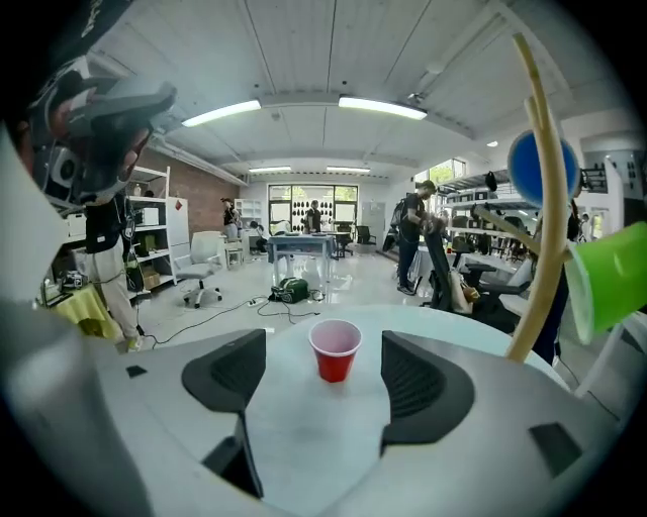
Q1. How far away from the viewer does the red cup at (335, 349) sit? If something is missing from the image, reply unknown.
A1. 0.22 m.

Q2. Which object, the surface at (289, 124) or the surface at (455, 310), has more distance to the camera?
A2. The surface at (289, 124).

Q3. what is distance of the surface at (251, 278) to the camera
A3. 2.69 m.

